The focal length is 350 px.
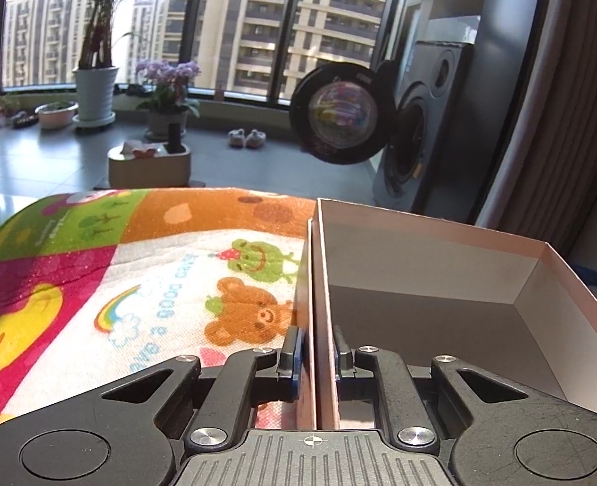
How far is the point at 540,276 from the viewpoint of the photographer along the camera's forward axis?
0.788ft

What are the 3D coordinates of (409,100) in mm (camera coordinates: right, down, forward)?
(484, -632, 1428)

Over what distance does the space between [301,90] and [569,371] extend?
161.2 cm

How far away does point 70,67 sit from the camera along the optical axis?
219.5cm

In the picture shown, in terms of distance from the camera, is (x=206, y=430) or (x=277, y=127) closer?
(x=206, y=430)

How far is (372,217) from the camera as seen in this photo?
0.23 m

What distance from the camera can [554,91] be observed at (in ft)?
1.90

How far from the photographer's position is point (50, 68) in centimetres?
218.3

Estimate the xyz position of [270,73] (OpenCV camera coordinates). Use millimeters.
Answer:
(-204, -1199, 2314)

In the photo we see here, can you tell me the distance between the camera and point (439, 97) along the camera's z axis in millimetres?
1090

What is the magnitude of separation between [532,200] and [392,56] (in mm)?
1653

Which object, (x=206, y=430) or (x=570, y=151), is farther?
(x=570, y=151)

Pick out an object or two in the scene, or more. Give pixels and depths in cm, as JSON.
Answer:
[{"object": "open pink cardboard box", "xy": [429, 239], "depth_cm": 23.8}, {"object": "colourful cartoon mat", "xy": [122, 277], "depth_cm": 25.7}]

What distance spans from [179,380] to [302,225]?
0.24m

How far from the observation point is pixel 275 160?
2.02m

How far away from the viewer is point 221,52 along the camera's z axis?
2.22 meters

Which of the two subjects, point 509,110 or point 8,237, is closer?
point 8,237

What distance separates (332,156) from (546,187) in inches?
44.65
